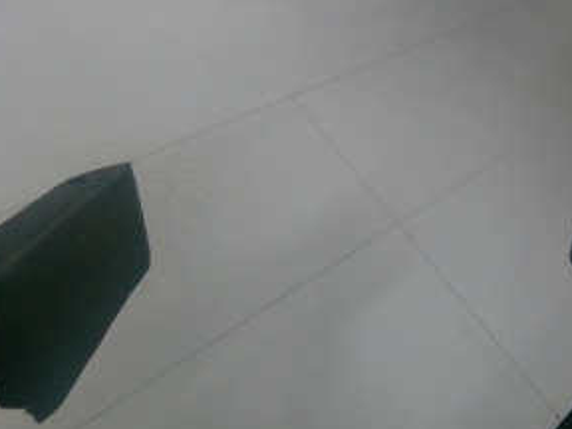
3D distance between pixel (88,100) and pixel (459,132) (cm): 20
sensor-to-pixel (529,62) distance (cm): 28
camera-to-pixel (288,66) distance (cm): 25
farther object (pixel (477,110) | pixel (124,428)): pixel (477,110)
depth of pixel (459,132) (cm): 24
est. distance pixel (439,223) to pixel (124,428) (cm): 16
